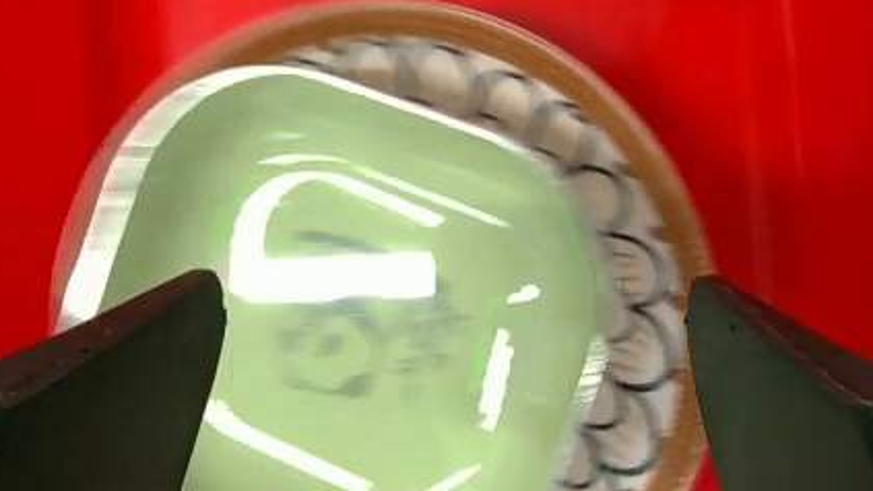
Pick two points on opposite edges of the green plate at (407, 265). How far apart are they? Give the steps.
True size ~ 14.4 cm
Edge pixels: (78, 259), (568, 451)
Size in the image = sqrt((568 - 78)**2 + (451 - 259)**2) = 526 px
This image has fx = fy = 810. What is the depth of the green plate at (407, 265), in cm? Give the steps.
Depth = focal length * true size / size in the image = 810 * 14.4 / 526 = 22.2 cm
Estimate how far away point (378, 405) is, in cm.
24.3
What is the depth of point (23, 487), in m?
0.085
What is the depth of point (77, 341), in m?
0.105
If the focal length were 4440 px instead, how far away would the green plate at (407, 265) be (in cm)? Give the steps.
Depth = focal length * true size / size in the image = 4440 * 14.4 / 526 = 121.6 cm
